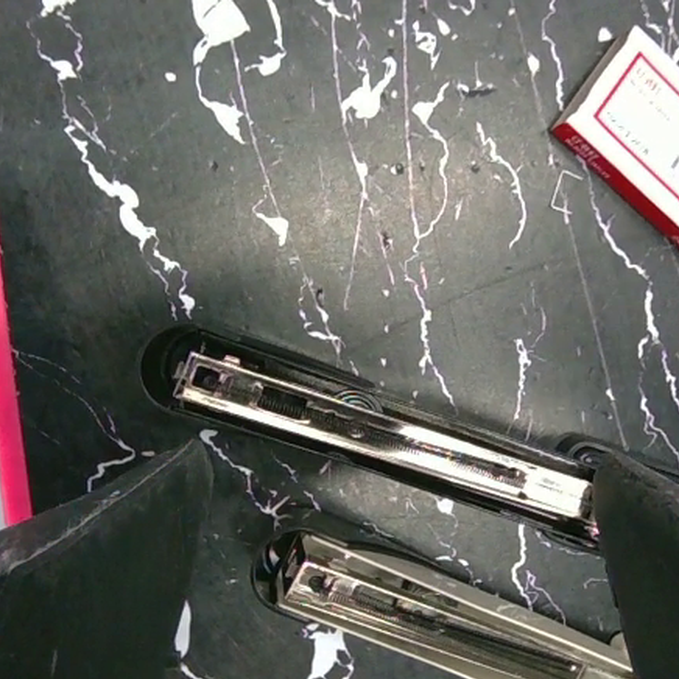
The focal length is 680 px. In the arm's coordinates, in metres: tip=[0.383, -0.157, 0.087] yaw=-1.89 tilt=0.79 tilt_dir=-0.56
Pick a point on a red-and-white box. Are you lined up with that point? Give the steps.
Red-and-white box: at (659, 140)
Where the gripper would land if it went straight down: (362, 426)
Gap right in the image: about 0.100 m
Gap up in the image: about 0.087 m
Image right, in the arm's axes = (cos(yaw), sin(yaw)) = (cos(-1.89), sin(-1.89)) = (-0.314, -0.949)
Image up, in the arm's axes = (-sin(yaw), cos(yaw)) = (0.949, -0.314)
Move = gap right * image right + gap up * image up = 0.100 * (-0.314, -0.949) + 0.087 * (0.949, -0.314) = (0.051, -0.122) m
Goal = tip + move = (0.383, -0.157) + (0.051, -0.122) = (0.434, -0.279) m
Distance to move = sqrt(0.051^2 + (-0.122)^2) = 0.132 m
Lined up (within 0.02 m)? 0.132 >= 0.02, so no
